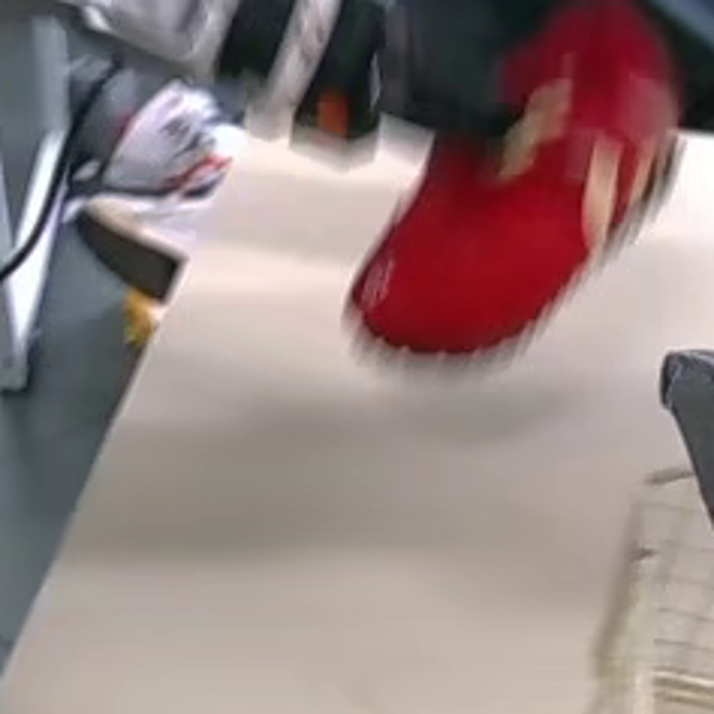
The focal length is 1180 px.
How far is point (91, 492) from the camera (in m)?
0.438
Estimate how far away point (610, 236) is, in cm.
40.6
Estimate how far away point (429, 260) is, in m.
0.410
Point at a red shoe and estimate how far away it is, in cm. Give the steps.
Pixel: (501, 230)
Opposite edges: (396, 347), (662, 40)
Size in pixels = √((662 − 396)² + (347 − 40)²) = 406 px
Real size ≈ 14.3 cm
Depth = focal length × real size / size in pixels = 1180 × 14.3 / 406 = 41.6 cm
